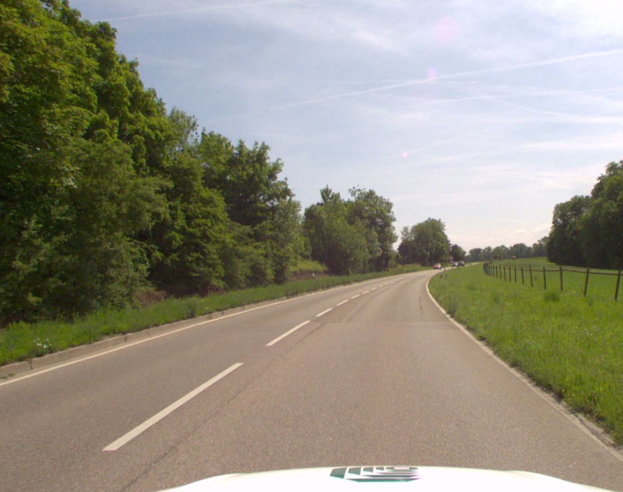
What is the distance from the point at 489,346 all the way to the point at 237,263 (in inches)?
968

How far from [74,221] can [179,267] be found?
899cm

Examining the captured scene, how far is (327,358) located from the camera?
28.1 feet

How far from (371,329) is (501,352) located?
13.5 feet

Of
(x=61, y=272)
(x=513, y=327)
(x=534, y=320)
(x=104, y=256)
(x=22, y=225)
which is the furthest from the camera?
(x=104, y=256)

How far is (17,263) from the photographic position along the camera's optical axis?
14.2 metres

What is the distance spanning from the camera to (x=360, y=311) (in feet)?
57.2

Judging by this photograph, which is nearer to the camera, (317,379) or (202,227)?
(317,379)

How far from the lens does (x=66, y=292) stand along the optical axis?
1776cm

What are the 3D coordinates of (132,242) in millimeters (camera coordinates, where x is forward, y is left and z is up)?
(21895, 6882, 122)

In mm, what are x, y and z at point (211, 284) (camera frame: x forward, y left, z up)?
(29643, 5243, -2084)

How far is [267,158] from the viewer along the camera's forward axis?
44.6 metres

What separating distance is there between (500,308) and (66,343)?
1087 centimetres

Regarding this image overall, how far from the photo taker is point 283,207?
4164cm

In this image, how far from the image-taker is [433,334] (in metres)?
11.2

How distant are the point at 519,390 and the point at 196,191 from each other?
84.5 ft

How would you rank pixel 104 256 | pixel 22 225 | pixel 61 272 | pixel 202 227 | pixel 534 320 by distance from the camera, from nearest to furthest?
pixel 534 320 → pixel 22 225 → pixel 61 272 → pixel 104 256 → pixel 202 227

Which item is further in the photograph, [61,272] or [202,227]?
[202,227]

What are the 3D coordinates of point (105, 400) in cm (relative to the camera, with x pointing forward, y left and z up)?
(640, 233, -176)

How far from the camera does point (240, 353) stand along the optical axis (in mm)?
9538

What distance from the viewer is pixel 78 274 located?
686 inches

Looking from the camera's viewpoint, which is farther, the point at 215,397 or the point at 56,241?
the point at 56,241

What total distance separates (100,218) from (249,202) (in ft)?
92.7
